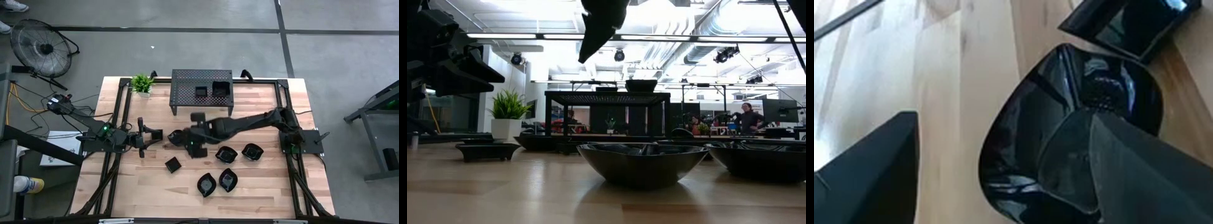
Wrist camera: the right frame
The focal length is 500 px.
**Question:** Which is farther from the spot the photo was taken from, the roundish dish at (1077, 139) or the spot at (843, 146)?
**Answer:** spot at (843, 146)

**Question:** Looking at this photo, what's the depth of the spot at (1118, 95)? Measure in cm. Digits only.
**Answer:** 23.2

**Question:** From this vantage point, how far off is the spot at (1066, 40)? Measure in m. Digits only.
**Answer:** 0.305

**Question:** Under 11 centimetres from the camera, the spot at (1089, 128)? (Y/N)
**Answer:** N.

